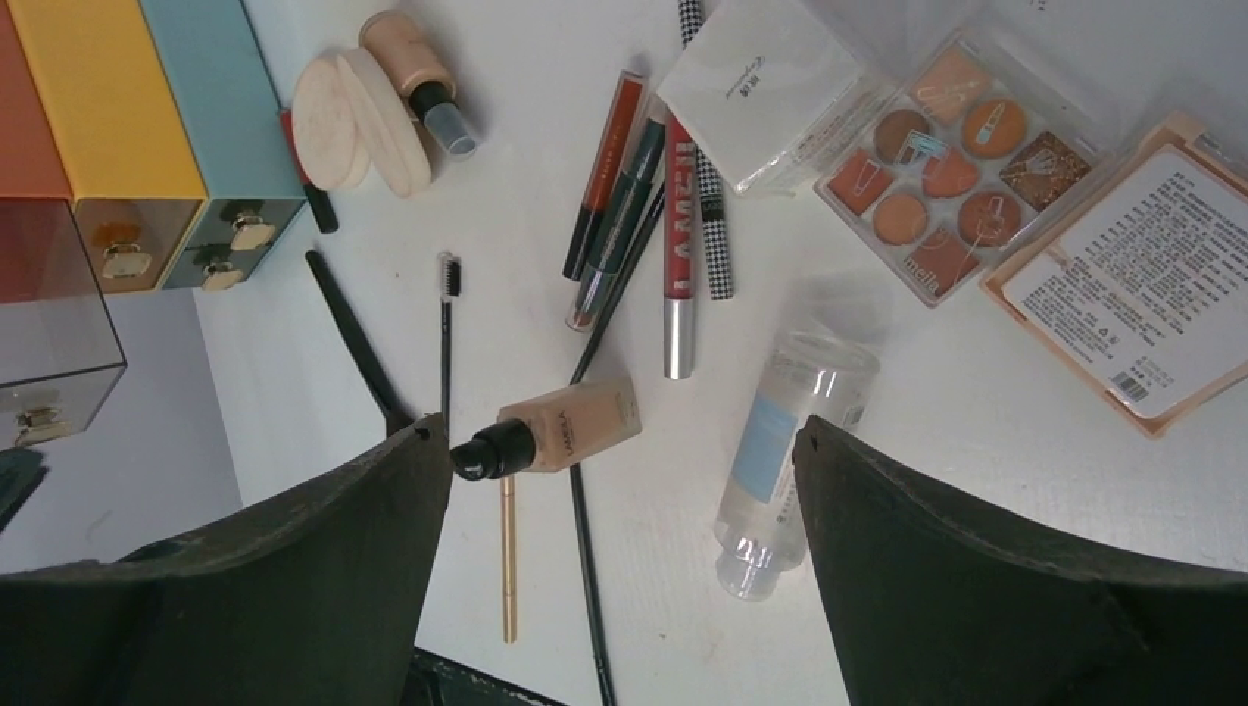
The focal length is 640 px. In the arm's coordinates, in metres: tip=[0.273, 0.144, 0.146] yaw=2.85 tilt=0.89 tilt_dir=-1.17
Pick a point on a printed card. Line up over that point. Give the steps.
Printed card: at (1135, 280)
Where the gripper would land: (839, 327)
Offset right in the image ≈ 0.092 m
Offset up in the image ≈ 0.028 m
Image right, in the arm's axes = (cos(yaw), sin(yaw)) = (cos(2.85), sin(2.85)) = (-0.958, 0.287)
Image up, in the arm's axes = (-sin(yaw), cos(yaw)) = (-0.287, -0.958)
Move = offset right * image right + offset up * image up = 0.092 * (-0.958, 0.287) + 0.028 * (-0.287, -0.958) = (-0.096, 0.000) m
New position = tip + move = (0.273, 0.144) + (-0.096, 0.000) = (0.177, 0.144) m
Distance to move = sqrt((-0.096)^2 + 0.000^2) = 0.096 m
Lined up to begin with (within 0.02 m)? 0.096 >= 0.02, so no
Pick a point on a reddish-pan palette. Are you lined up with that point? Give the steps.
Reddish-pan palette: at (944, 162)
Where the gripper would land: (839, 327)
Offset right in the image ≈ 0.034 m
Offset up in the image ≈ 0.063 m
Image right, in the arm's axes = (cos(yaw), sin(yaw)) = (cos(2.85), sin(2.85)) = (-0.958, 0.287)
Image up, in the arm's axes = (-sin(yaw), cos(yaw)) = (-0.287, -0.958)
Move = offset right * image right + offset up * image up = 0.034 * (-0.958, 0.287) + 0.063 * (-0.287, -0.958) = (-0.051, -0.051) m
New position = tip + move = (0.273, 0.144) + (-0.051, -0.051) = (0.222, 0.093) m
Distance to move = sqrt((-0.051)^2 + (-0.051)^2) = 0.072 m
Lined up (within 0.02 m)? 0.072 >= 0.02, so no
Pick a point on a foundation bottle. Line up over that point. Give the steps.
Foundation bottle: at (567, 427)
Where the gripper would land: (839, 327)
Offset right in the image ≈ -0.102 m
Offset up in the image ≈ -0.052 m
Image right, in the arm's axes = (cos(yaw), sin(yaw)) = (cos(2.85), sin(2.85)) = (-0.958, 0.287)
Image up, in the arm's axes = (-sin(yaw), cos(yaw)) = (-0.287, -0.958)
Move = offset right * image right + offset up * image up = -0.102 * (-0.958, 0.287) + (-0.052) * (-0.287, -0.958) = (0.113, 0.021) m
New position = tip + move = (0.273, 0.144) + (0.113, 0.021) = (0.386, 0.165) m
Distance to move = sqrt(0.113^2 + 0.021^2) = 0.115 m
Lined up to begin with (within 0.02 m)? 0.115 >= 0.02, so no
